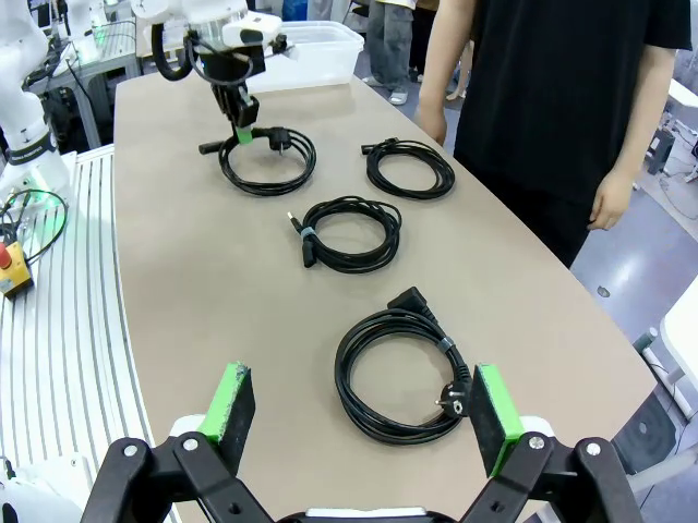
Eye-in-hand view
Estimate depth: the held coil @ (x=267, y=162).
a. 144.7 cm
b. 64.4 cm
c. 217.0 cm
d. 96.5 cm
b.
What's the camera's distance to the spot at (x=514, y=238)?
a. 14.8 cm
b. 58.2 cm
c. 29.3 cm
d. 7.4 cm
b.
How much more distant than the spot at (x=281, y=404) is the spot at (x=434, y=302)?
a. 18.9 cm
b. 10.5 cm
b.
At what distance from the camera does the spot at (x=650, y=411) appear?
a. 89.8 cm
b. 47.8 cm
a.
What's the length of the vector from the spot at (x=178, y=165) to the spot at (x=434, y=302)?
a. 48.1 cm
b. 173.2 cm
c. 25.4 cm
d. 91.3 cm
a.
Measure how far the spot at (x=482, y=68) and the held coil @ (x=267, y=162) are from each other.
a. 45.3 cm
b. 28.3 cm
a.
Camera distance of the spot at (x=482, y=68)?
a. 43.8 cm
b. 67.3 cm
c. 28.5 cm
b.
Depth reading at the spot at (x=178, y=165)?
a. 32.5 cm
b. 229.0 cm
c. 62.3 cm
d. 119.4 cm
c.
